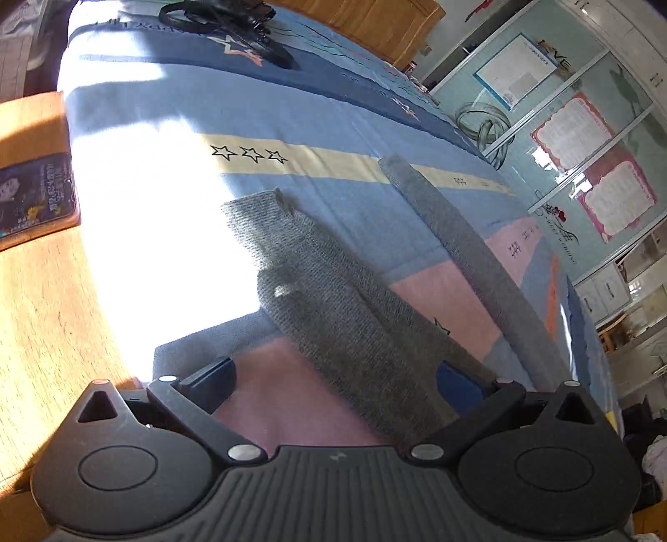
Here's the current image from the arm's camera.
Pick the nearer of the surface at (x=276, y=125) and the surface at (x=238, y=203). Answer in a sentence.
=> Looking at the surface at (x=276, y=125) and the surface at (x=238, y=203), the camera sits closer to the surface at (x=238, y=203).
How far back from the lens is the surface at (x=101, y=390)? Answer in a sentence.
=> Relative to the camera, the surface at (x=101, y=390) sits at a depth of 7.4 cm.
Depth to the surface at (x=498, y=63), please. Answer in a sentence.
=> The range from the camera to the surface at (x=498, y=63) is 177.8 cm.
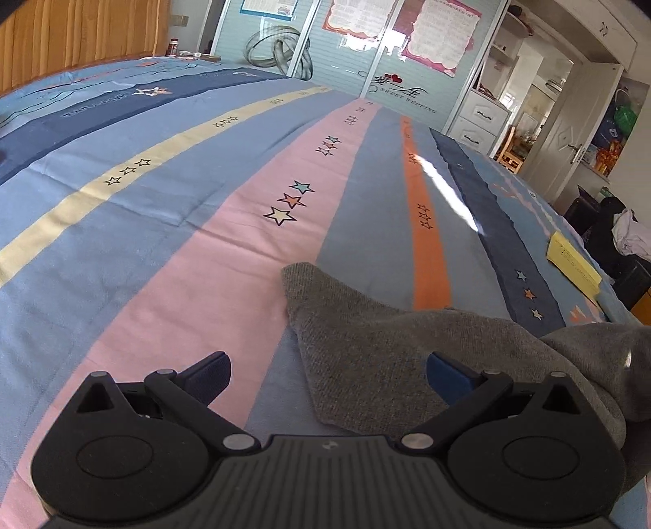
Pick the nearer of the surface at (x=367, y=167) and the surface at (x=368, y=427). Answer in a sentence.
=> Looking at the surface at (x=367, y=167) and the surface at (x=368, y=427), the camera sits closer to the surface at (x=368, y=427).
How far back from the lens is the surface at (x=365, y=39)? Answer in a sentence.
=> Relative to the camera, the surface at (x=365, y=39) sits at a depth of 172.2 cm.
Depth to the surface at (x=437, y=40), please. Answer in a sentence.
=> The range from the camera to the surface at (x=437, y=40) is 162.2 cm.
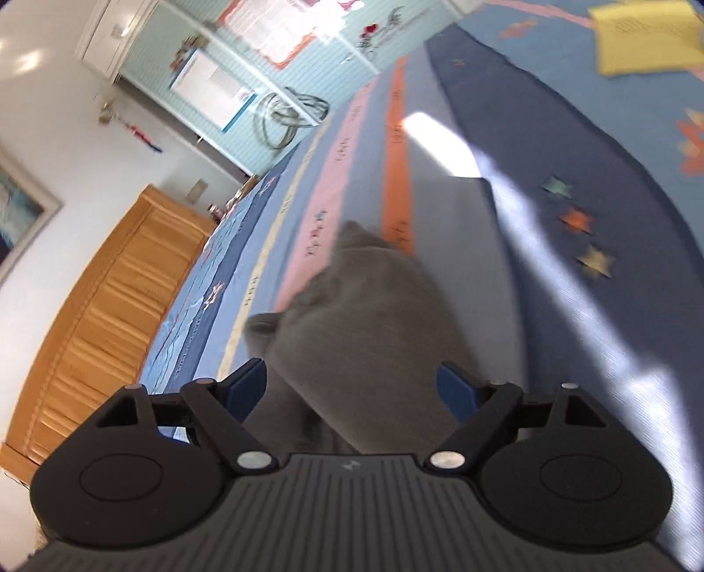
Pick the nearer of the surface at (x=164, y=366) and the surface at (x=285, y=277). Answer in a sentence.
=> Looking at the surface at (x=164, y=366) and the surface at (x=285, y=277), the camera sits closer to the surface at (x=285, y=277).
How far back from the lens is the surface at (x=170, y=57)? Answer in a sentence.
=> Relative to the camera, the surface at (x=170, y=57) sits at a depth of 174.2 cm.
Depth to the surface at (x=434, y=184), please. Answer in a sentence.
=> The range from the camera to the surface at (x=434, y=184) is 41.3 cm.
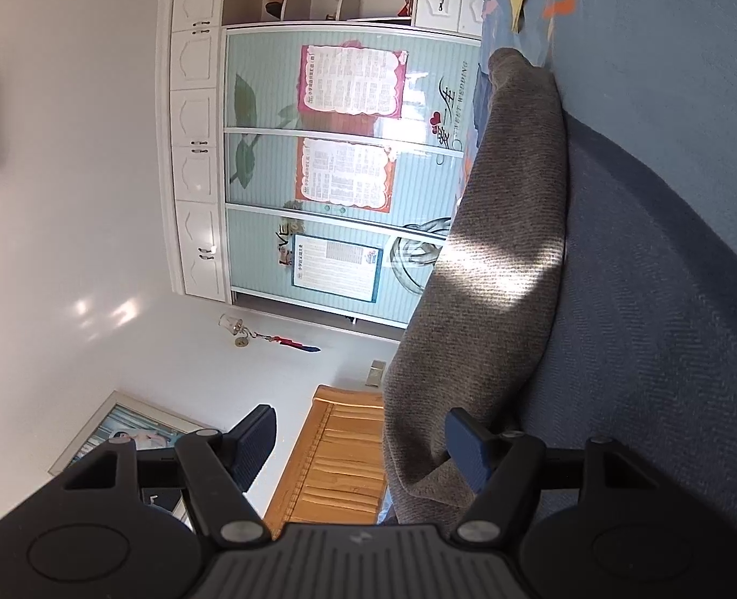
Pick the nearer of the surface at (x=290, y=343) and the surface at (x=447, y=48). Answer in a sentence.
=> Looking at the surface at (x=290, y=343) and the surface at (x=447, y=48), the camera sits closer to the surface at (x=447, y=48).
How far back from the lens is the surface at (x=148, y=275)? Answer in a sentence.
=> Relative to the camera, the surface at (x=148, y=275) sits at a depth of 279.5 cm.
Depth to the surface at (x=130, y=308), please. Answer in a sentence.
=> The range from the camera to the surface at (x=130, y=308) is 263.3 cm.
